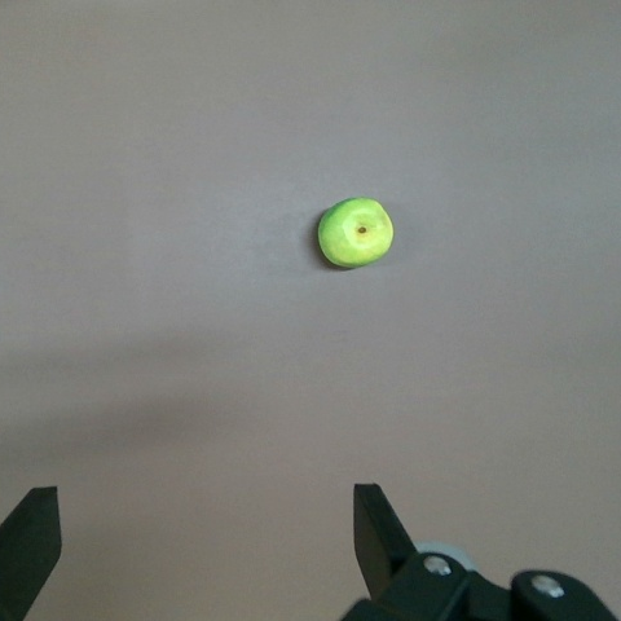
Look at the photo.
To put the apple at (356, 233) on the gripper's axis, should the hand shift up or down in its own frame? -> up
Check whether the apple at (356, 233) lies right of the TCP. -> yes
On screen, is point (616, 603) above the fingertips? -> no
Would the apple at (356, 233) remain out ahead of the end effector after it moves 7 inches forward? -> yes
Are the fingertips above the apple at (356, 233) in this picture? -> no
